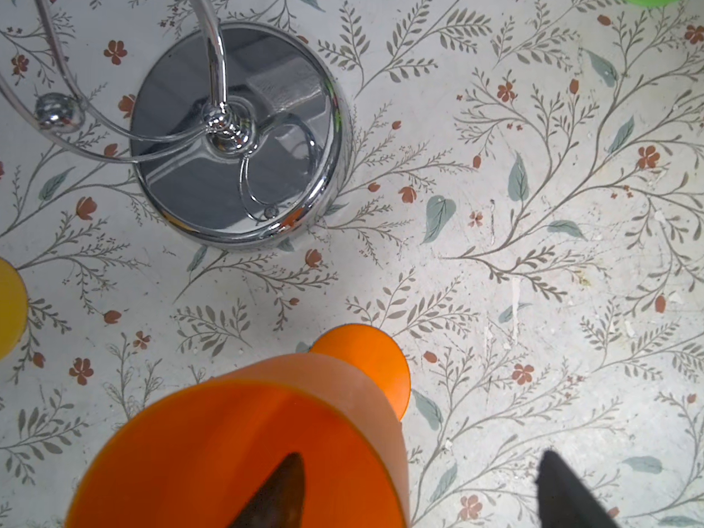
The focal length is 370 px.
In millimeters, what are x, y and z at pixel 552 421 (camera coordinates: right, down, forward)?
(133, 98, 229)

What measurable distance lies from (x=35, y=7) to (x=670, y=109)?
0.464m

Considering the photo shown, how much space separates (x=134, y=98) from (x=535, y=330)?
1.062 feet

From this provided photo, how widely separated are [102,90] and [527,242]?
1.056ft

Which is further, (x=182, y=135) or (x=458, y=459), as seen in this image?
(x=182, y=135)

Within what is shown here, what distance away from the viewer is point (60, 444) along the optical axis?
0.297 m

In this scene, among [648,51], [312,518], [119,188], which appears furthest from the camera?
[119,188]

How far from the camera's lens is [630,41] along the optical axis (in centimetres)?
23.2

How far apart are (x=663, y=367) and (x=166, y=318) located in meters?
0.339

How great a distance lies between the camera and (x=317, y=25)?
279 millimetres

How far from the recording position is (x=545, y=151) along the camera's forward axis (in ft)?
0.787

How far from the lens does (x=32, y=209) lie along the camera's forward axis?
31.3 cm

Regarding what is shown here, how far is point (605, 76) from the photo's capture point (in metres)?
0.234

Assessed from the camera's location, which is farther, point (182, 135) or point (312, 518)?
point (182, 135)

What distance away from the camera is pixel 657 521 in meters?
0.212

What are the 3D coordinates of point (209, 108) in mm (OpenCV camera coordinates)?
(-81, -87, 242)

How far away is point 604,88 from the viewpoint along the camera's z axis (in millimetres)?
234
